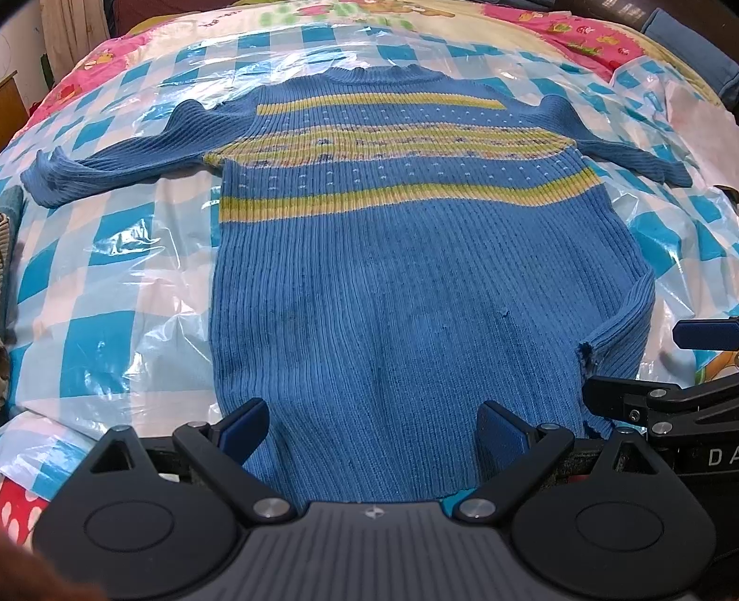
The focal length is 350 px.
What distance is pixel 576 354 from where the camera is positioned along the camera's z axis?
16.8 centimetres

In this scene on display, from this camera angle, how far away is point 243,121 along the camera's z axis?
0.980 feet

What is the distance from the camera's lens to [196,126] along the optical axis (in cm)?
27.6

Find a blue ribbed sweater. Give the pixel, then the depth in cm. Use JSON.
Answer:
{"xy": [394, 277], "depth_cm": 20.8}

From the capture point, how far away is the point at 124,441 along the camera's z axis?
7.2cm

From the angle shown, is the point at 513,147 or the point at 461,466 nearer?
the point at 461,466

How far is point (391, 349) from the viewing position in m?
0.18

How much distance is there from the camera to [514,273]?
0.21 meters

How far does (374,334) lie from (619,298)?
0.583 feet

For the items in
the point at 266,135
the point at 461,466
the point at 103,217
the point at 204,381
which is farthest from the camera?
the point at 266,135

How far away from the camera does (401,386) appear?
0.17m

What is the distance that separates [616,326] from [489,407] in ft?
0.36

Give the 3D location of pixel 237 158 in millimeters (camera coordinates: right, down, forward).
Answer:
(-112, -122, 266)

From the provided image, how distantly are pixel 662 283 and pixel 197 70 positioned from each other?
62.8cm

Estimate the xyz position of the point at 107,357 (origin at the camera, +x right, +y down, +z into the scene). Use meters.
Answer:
(-0.160, 0.032, 0.168)

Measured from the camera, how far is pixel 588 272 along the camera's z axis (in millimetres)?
222

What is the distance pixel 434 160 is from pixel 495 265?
4.77 inches

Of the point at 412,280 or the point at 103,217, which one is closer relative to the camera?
the point at 412,280
